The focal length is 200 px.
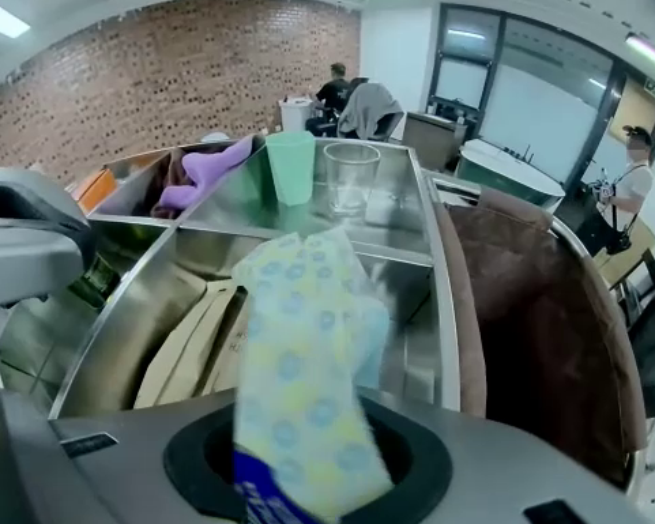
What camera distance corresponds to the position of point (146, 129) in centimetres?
212.3

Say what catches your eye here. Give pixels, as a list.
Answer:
- packet (302, 351)

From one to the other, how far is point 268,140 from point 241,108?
4.051 metres

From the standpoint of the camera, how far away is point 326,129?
216.2 centimetres

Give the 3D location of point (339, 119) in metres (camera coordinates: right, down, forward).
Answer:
(0.168, -1.638, 2.134)

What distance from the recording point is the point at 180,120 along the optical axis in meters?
2.429

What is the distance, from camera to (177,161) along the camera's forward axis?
0.264m

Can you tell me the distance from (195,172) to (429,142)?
4195mm

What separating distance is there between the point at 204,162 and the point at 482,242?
17.67 inches

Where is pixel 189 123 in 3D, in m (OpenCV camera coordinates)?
(-2.124, -2.308, 2.563)

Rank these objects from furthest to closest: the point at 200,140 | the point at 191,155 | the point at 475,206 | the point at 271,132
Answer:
the point at 271,132 > the point at 200,140 > the point at 475,206 > the point at 191,155

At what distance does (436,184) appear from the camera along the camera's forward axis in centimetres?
28.0

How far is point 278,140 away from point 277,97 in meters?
4.406

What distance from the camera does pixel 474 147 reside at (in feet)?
9.500

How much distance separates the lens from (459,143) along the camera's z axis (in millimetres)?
3268

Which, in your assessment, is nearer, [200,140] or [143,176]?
[143,176]

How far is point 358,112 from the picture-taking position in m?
1.959
